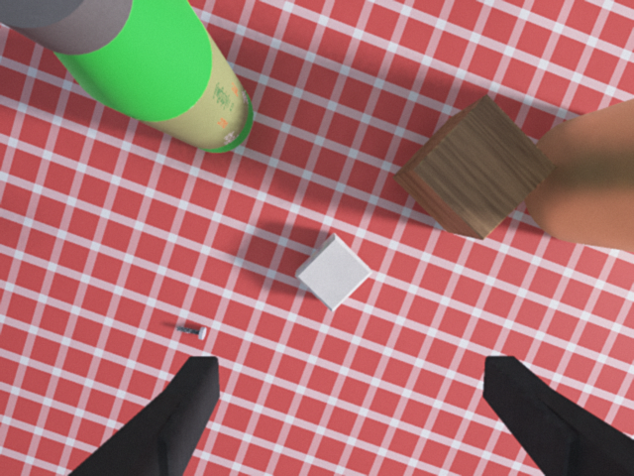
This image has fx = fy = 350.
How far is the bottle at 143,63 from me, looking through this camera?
about 9.5 centimeters
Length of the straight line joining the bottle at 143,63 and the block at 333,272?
about 12.7 centimeters
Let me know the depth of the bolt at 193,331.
about 20.7 centimeters
